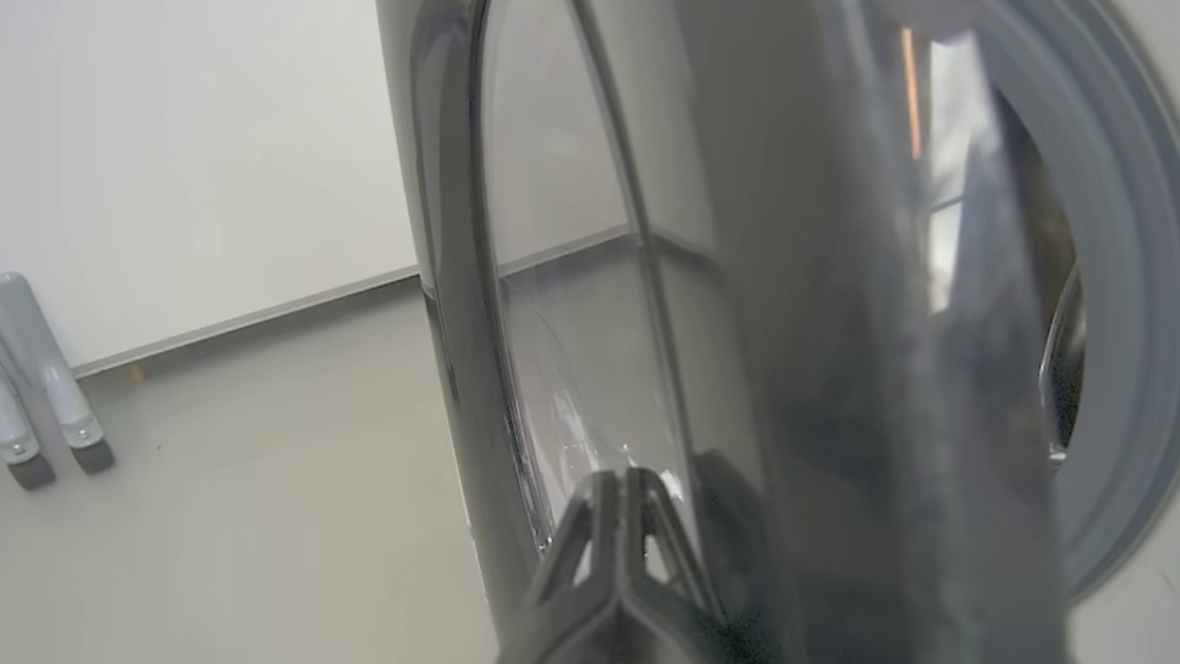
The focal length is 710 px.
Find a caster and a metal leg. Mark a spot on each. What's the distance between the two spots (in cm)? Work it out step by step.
Caster: at (29, 470), depth ≈ 94.5 cm
Metal leg: at (48, 374), depth ≈ 97.8 cm
Gap across the image ≈ 13.2 cm
Depth gap = 97.8 - 94.5 = 3.3 cm
Straight-line distance = sqrt(gap across the image^2 + depth gap^2) = sqrt(13.2^2 + 3.3^2) = 13.6 cm
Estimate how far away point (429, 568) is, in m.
0.84
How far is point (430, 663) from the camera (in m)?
0.73
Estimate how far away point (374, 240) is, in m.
1.24
